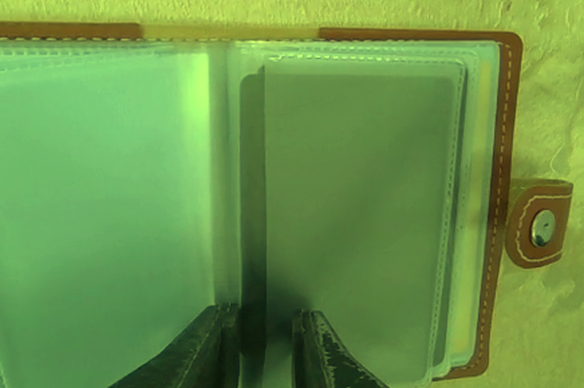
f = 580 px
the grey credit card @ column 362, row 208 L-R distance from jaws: right 0.025 meters
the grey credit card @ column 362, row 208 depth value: 0.151 meters
